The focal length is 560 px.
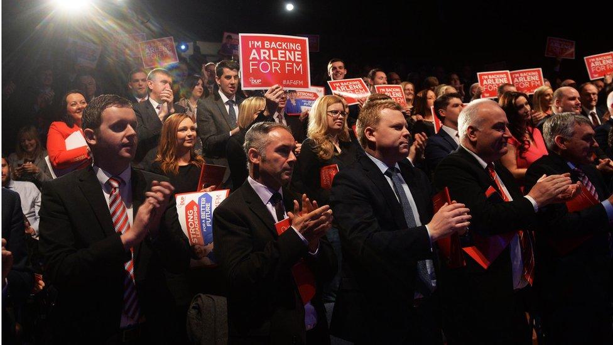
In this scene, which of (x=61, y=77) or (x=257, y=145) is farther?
(x=61, y=77)

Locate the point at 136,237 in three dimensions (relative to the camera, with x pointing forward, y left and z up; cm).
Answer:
(245, 74, -28)

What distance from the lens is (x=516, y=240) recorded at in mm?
3400

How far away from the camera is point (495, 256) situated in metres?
3.24

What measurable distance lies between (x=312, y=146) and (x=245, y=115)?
663 mm

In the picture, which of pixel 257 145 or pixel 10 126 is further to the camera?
pixel 10 126

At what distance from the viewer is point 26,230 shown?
15.3ft

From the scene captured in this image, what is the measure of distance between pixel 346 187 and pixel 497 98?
5390 mm

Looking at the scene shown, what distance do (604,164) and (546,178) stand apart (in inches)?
75.4

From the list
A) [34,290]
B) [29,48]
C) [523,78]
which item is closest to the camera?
[34,290]

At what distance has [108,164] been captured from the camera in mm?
2709

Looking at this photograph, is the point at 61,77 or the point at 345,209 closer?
the point at 345,209

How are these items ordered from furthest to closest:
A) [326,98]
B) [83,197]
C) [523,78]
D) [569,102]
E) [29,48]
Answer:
1. [29,48]
2. [523,78]
3. [569,102]
4. [326,98]
5. [83,197]

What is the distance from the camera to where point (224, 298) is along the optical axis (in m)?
3.10

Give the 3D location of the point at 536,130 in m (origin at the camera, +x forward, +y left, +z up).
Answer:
(5.69, -2.34, 0.43)

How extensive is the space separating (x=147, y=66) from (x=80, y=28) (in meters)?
3.96

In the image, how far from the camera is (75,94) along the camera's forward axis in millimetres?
5504

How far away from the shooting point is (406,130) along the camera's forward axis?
3285mm

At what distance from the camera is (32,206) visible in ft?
18.3

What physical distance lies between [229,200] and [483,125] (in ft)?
5.56

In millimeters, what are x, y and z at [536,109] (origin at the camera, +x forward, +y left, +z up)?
(7375, -3027, 836)

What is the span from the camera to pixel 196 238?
11.9 feet

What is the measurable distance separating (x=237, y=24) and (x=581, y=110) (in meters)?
8.00
